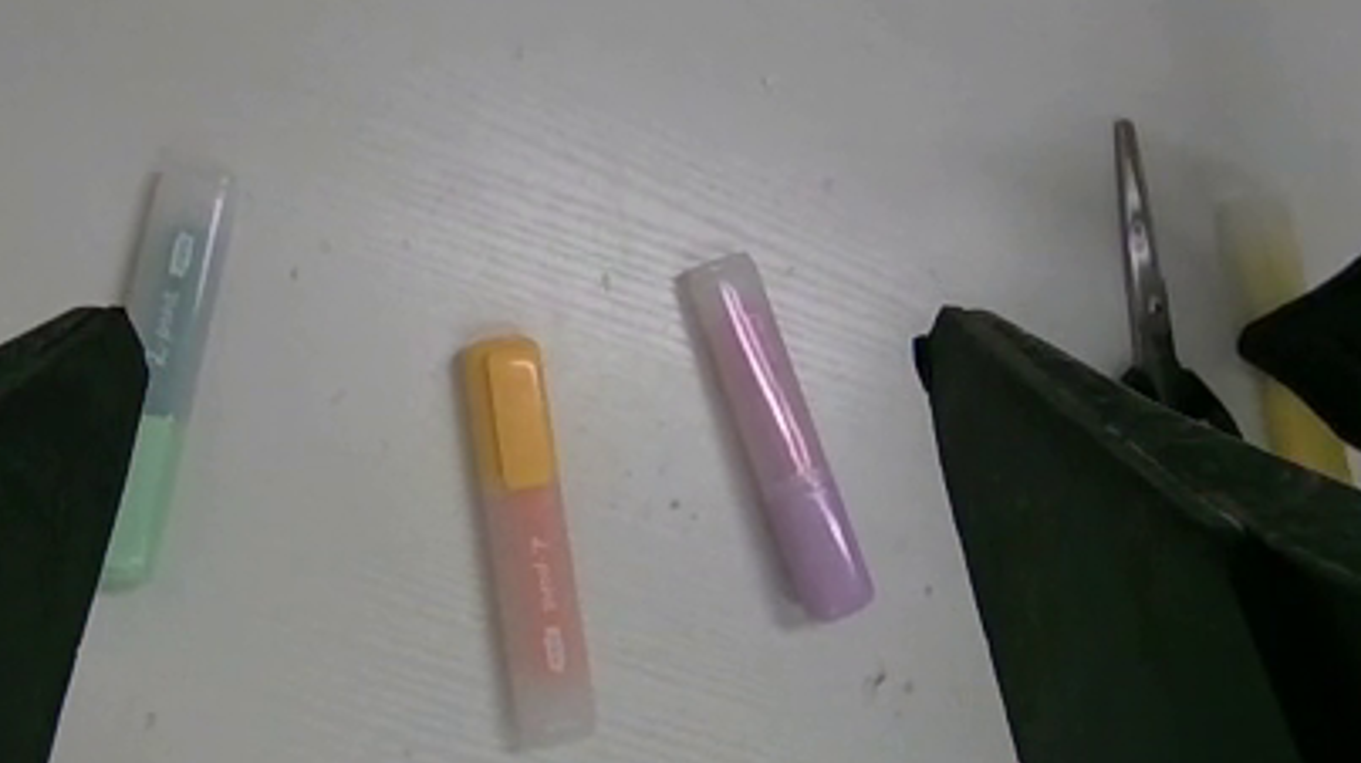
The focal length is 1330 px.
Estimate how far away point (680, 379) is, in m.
0.423
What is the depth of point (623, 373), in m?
0.418
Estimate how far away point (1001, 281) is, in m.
0.470
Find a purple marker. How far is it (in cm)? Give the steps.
Location: (727, 298)
Edge pixels: (712, 261), (843, 615)
Size in the image = sqrt((843 - 712)**2 + (615 - 261)**2) = 377 px
Physical size ~ 11.7 cm
Distance = focal length * physical size / size in the image = 1330 * 11.7 / 377 = 41.3 cm
